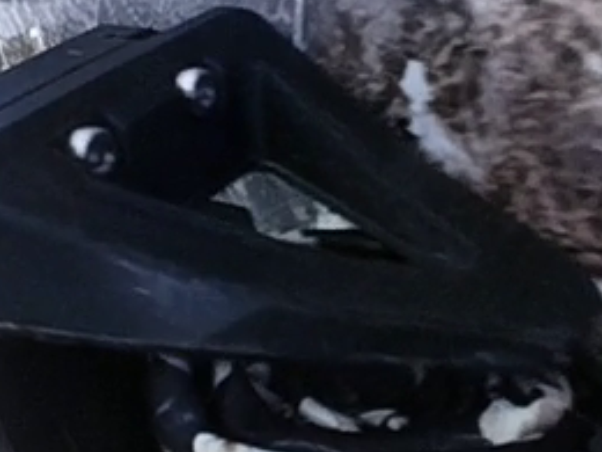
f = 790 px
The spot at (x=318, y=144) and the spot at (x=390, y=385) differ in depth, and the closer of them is the spot at (x=390, y=385).
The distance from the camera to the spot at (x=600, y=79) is 0.081 m.
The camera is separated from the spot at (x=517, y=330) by 0.081 m.
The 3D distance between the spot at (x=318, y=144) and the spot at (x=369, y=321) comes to 0.037 m.
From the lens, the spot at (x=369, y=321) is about 0.083 m away.
